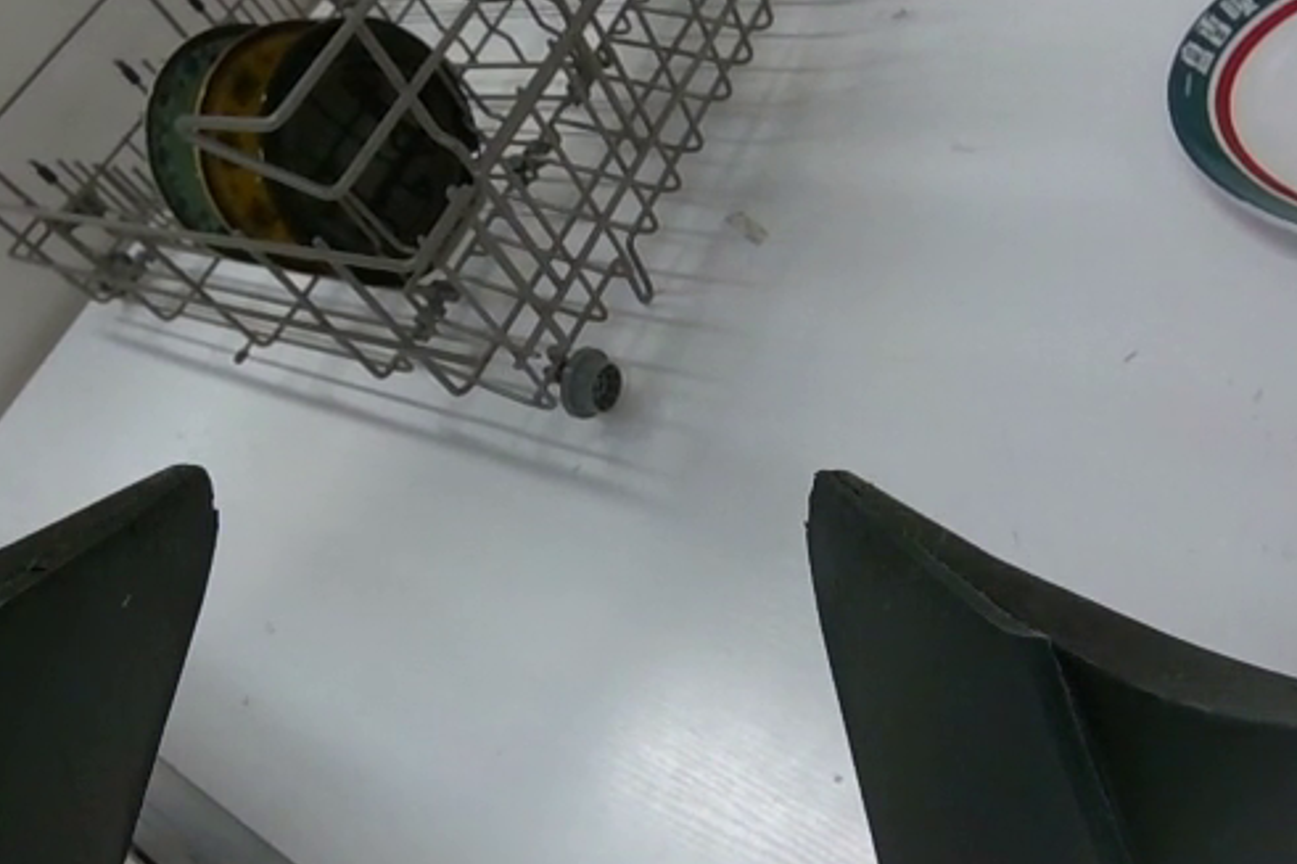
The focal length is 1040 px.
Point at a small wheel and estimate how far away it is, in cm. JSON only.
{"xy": [590, 384], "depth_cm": 50.5}
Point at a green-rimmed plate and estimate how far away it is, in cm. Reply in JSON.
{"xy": [1271, 67], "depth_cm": 46.0}
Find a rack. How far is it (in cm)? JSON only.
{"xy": [590, 180], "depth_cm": 57.3}
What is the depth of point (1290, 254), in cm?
41.6
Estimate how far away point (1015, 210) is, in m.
0.489
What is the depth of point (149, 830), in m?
0.519
